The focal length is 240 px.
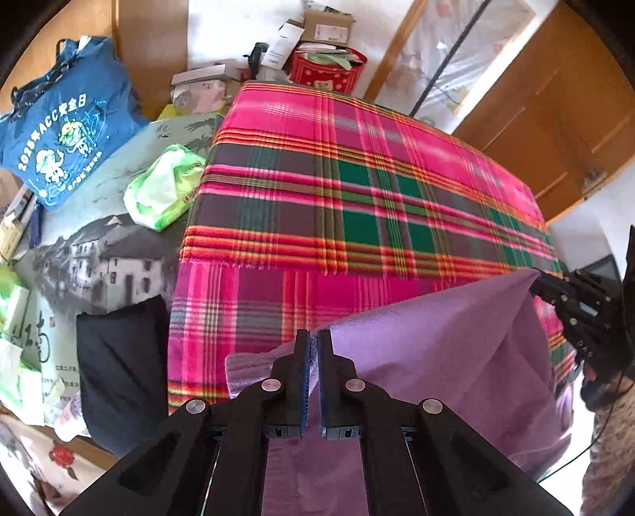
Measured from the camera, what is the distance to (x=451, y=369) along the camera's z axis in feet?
0.527

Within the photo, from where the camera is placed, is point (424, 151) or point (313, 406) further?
point (424, 151)

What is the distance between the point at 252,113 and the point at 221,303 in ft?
0.814

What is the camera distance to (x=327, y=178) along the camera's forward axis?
25.5 cm

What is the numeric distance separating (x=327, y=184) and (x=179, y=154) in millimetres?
252

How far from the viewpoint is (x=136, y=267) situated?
0.922 feet

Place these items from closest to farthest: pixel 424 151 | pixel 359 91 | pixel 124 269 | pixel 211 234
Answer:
pixel 211 234 → pixel 124 269 → pixel 424 151 → pixel 359 91

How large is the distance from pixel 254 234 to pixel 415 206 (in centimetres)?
19.4

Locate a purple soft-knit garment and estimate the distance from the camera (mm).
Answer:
(436, 349), 159 mm

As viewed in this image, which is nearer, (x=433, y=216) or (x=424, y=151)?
(x=433, y=216)

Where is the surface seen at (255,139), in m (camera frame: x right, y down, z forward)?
(-0.071, -0.155, 0.251)

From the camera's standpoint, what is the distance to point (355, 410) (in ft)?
0.230

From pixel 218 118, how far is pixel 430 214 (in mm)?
455

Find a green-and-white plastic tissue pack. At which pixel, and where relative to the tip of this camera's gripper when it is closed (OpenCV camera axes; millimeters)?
[162,186], offset (-220, -158, 156)

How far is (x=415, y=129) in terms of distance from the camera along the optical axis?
1.167 ft

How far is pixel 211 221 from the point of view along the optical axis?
0.203 meters

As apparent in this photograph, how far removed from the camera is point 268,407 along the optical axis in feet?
0.225

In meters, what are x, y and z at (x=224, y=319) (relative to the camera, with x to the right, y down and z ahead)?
(-0.072, 0.036, 0.180)

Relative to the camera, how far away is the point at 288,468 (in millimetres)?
116

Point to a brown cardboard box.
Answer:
(330, 24)
